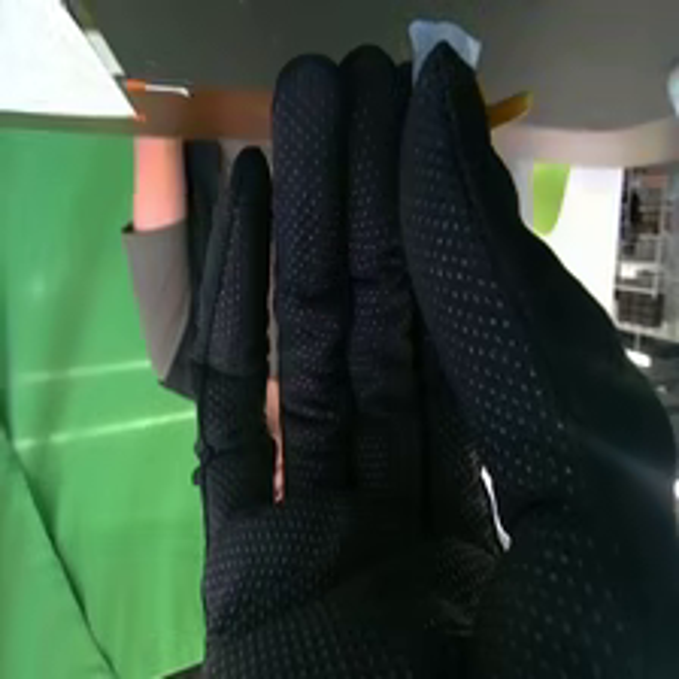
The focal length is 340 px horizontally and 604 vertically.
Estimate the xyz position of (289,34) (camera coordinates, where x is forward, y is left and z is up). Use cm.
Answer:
(16.6, 2.6, 8.3)

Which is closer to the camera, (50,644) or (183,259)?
(183,259)

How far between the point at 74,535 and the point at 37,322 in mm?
402

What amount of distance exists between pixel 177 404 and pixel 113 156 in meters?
0.497

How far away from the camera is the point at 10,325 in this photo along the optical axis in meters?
1.003

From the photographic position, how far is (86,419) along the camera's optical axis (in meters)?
1.098

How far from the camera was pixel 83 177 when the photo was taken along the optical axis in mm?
1043

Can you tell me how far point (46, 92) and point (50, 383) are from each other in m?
1.120

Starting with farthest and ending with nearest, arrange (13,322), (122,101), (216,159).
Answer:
(13,322) → (216,159) → (122,101)

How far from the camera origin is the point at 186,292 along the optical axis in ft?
2.277

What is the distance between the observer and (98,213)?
1067 millimetres

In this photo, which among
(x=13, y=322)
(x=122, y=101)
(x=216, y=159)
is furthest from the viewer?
(x=13, y=322)

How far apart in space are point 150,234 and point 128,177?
0.594 metres

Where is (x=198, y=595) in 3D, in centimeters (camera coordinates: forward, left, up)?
(131.7, 55.8, -56.3)

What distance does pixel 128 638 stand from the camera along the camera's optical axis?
121.6 centimetres

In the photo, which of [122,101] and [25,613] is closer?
[122,101]

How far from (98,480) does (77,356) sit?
0.242 m

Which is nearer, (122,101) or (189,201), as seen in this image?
(122,101)

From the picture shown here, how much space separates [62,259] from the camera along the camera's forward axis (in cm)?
103.6

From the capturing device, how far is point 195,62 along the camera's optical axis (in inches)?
7.30

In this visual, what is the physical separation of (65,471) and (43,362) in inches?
8.10

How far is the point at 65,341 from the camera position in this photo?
1056mm

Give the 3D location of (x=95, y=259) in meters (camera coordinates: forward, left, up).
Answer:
(1.072, 0.781, 0.139)
